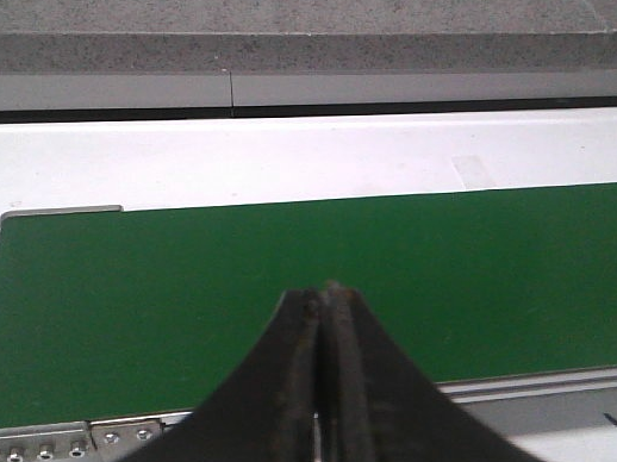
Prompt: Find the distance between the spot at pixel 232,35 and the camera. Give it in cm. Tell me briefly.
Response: About 52.6 cm from the camera.

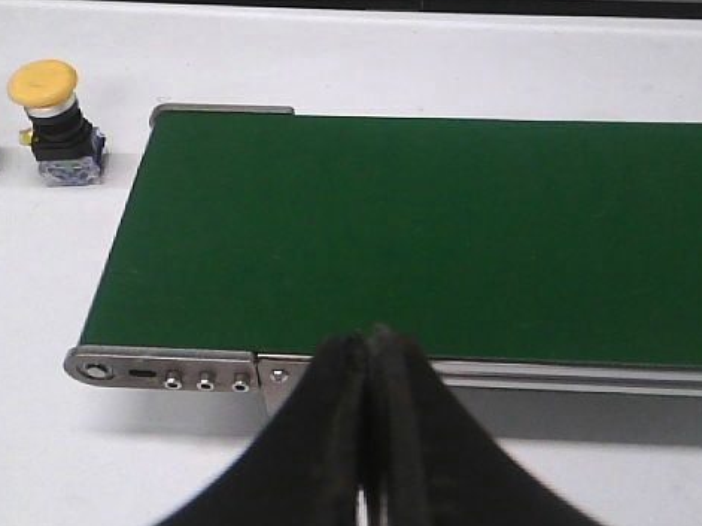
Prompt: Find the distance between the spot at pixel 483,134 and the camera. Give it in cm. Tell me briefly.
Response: About 38.8 cm from the camera.

